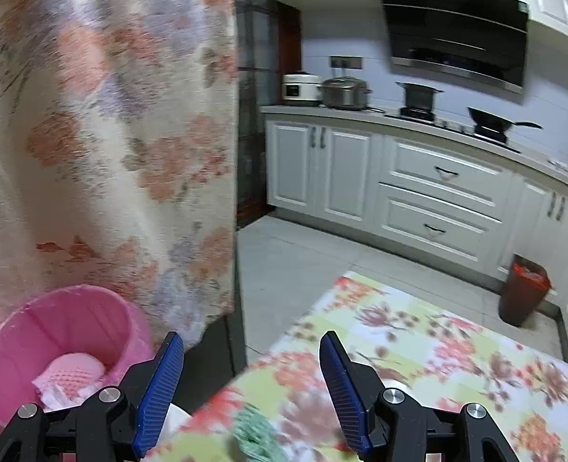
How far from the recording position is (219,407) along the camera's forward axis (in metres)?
0.267

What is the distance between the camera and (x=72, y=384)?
0.281 metres

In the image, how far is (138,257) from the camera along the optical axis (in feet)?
1.306

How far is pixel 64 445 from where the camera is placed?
45mm

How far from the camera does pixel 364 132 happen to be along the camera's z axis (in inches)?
59.16

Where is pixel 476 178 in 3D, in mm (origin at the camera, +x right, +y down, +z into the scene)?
(979, -292, 1237)

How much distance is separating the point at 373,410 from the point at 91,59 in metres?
0.435

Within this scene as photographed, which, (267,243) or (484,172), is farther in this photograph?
(267,243)

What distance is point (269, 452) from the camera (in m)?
0.195

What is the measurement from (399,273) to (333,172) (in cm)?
68.6

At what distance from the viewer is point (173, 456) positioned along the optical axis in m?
0.208

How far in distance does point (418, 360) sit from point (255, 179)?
6.404 feet

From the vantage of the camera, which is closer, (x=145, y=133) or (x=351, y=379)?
(x=351, y=379)

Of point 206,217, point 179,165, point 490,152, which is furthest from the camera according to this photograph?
point 490,152

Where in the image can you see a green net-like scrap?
(263,447)

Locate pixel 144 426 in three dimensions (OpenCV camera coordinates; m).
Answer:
(-0.036, 0.051, 0.058)

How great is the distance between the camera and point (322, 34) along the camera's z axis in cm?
185.1

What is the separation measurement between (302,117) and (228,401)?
5.426ft
